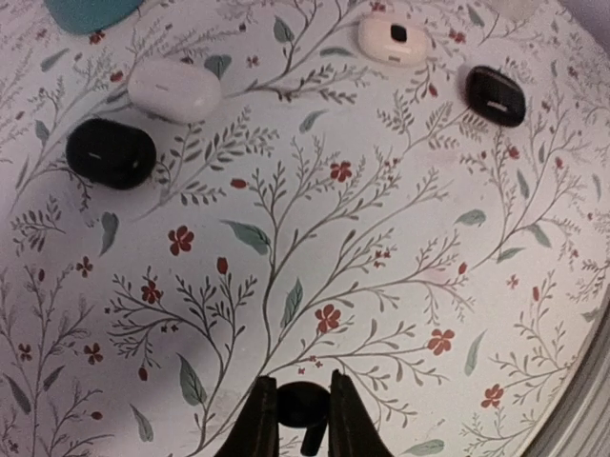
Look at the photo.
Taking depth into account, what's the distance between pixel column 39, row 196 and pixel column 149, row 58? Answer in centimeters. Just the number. 13.0
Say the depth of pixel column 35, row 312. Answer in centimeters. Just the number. 16.2
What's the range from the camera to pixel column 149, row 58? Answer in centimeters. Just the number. 20.5
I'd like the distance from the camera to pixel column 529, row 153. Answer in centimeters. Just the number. 21.5
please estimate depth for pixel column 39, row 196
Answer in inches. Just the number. 7.0
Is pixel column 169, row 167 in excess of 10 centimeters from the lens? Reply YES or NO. YES
